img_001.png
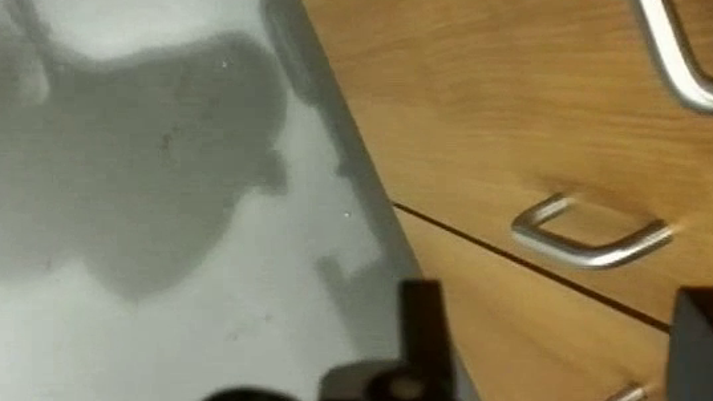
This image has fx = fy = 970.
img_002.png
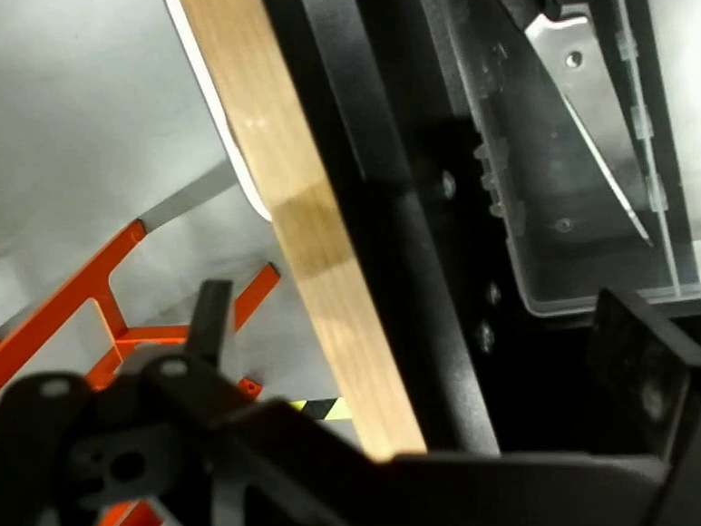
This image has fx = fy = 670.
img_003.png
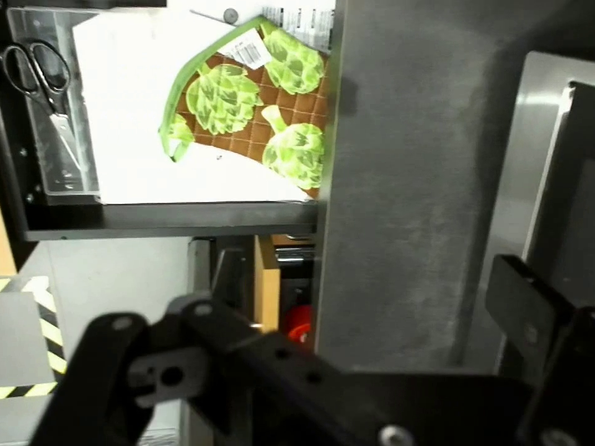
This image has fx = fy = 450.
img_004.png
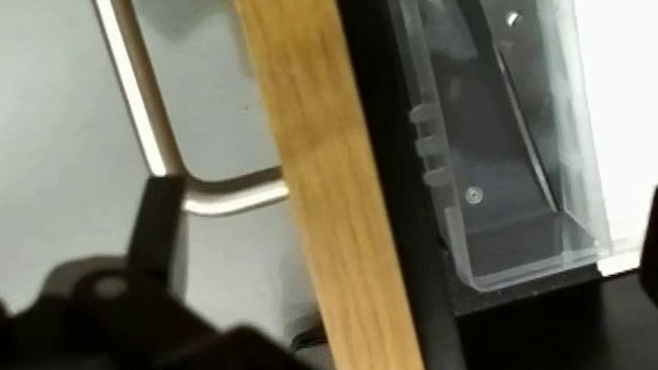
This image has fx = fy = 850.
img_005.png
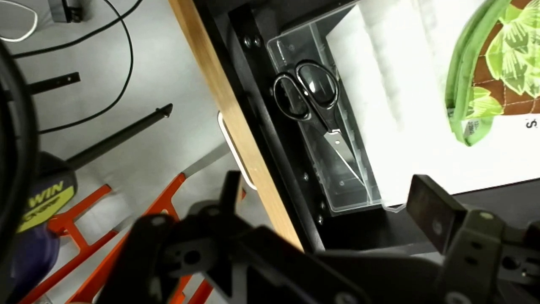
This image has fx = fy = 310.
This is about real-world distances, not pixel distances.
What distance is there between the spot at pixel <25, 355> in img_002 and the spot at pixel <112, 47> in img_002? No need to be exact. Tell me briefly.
Looks like 20 inches.
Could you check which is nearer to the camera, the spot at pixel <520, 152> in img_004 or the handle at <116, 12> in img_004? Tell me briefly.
The handle at <116, 12> in img_004, I think.
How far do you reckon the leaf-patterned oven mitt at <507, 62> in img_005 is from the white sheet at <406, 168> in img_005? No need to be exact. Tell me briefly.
roughly 5 inches
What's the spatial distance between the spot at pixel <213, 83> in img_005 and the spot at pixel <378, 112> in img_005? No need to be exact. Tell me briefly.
Roughly 6 inches in a straight line.
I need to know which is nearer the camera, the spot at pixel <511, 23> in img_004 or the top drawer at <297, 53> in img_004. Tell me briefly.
the top drawer at <297, 53> in img_004
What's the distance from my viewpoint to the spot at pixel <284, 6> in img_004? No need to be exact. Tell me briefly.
I'd say 7 inches.
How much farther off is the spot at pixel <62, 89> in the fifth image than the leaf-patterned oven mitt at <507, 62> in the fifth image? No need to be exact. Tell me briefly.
I'd say 43 inches.
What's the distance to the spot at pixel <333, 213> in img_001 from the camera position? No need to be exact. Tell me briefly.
That's 40 inches.
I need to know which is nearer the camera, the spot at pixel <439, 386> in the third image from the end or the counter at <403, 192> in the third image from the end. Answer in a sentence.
The spot at pixel <439, 386> in the third image from the end is closer to the camera.
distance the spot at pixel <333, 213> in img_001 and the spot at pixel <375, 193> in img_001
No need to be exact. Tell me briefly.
It comes to 2 inches.
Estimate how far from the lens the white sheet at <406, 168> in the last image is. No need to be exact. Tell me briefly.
Depth: 12 inches.
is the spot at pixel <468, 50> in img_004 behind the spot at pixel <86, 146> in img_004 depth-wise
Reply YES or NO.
NO.
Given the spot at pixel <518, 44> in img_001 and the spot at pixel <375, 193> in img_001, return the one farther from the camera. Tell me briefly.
It would be the spot at pixel <375, 193> in img_001.
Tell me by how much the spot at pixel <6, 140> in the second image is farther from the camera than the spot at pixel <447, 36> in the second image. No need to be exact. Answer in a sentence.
The spot at pixel <6, 140> in the second image is 41 inches farther back.
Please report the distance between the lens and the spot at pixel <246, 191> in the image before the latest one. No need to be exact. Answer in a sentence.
The camera is 9 inches from the spot at pixel <246, 191> in the image before the latest one.
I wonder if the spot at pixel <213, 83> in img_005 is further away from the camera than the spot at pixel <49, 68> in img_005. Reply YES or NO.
NO.
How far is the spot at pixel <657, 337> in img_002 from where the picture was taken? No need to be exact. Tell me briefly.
Around 6 inches.
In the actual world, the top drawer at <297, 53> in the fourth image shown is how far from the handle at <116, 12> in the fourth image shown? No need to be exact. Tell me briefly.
It comes to 3 inches.
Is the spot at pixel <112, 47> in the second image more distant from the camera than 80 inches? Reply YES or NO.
NO.
